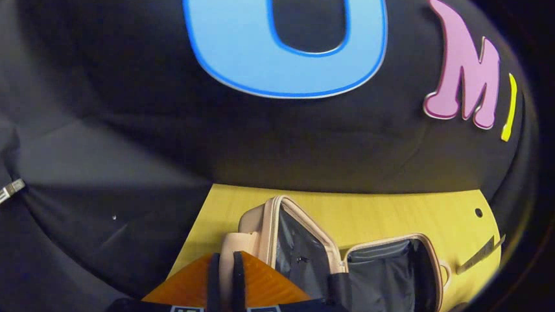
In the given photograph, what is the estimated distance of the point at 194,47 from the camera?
220 mm

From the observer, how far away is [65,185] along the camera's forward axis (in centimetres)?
24.2

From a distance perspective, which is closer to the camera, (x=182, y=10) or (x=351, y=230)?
(x=182, y=10)

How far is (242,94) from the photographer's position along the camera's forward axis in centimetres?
28.6

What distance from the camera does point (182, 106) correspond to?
0.987 ft

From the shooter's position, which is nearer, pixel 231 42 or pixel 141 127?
pixel 231 42

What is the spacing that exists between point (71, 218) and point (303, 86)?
0.527 m

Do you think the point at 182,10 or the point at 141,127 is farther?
the point at 141,127

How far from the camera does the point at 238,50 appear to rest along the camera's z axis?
23.1cm

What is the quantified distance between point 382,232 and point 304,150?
30.8 centimetres

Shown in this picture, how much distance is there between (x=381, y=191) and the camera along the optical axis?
1.675 ft

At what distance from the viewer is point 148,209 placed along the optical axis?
416 millimetres

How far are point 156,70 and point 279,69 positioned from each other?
0.586 ft

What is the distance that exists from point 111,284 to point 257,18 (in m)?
0.703

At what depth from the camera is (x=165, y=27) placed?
0.197 m

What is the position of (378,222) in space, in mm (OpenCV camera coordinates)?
(263, 182, 456)

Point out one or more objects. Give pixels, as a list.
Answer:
- metal clip (5,192)

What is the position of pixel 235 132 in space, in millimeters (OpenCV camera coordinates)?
(-70, -45, 350)
